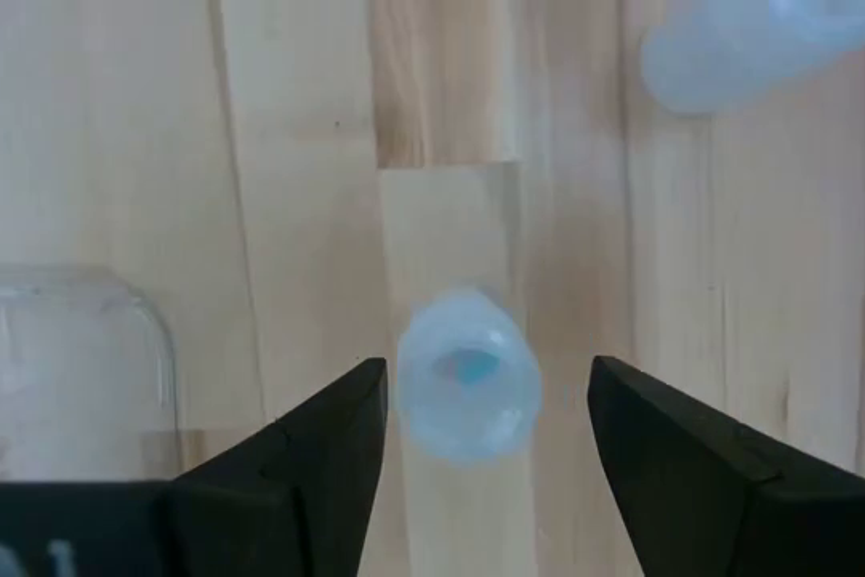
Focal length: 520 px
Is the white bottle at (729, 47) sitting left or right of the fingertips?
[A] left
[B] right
B
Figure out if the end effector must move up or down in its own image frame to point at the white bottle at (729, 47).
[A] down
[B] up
B
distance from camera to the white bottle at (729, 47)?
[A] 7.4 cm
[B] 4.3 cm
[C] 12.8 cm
C
